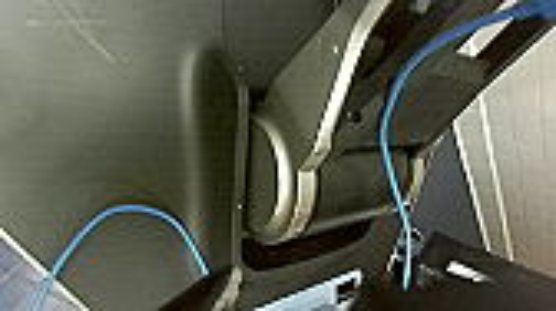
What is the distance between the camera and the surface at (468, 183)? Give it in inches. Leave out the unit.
53

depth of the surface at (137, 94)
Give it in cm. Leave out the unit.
24

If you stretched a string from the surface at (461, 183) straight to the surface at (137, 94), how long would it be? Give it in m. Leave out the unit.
1.45

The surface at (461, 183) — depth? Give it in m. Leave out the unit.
1.32

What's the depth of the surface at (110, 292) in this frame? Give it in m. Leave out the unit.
0.24

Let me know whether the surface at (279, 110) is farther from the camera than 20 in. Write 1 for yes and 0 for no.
0

